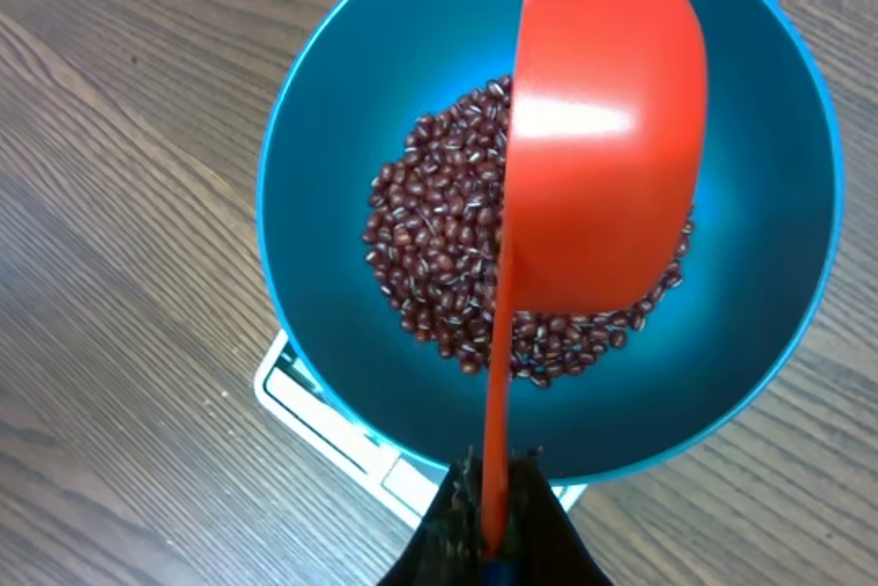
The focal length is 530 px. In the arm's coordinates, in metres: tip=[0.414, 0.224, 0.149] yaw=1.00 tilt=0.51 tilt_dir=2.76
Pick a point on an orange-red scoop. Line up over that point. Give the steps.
Orange-red scoop: pixel (608, 163)
Where the gripper would land: (536, 408)
Error right in the picture ≈ 0.018 m
Error up in the picture ≈ 0.057 m
Picture right, in the arm's axes = (cos(yaw), sin(yaw)) = (cos(1.00), sin(1.00)) = (0.540, 0.841)
Picture up, in the arm's axes = (-sin(yaw), cos(yaw)) = (-0.841, 0.540)
Move = error right × picture right + error up × picture up = 0.018 × (0.540, 0.841) + 0.057 × (-0.841, 0.540) = (-0.038, 0.046) m
New position = tip + move = (0.414, 0.224) + (-0.038, 0.046) = (0.376, 0.270) m
Length of the move = √((-0.038)² + 0.046²) = 0.060 m
Lined up already (within 0.02 m)? 0.060 ≥ 0.02, so no
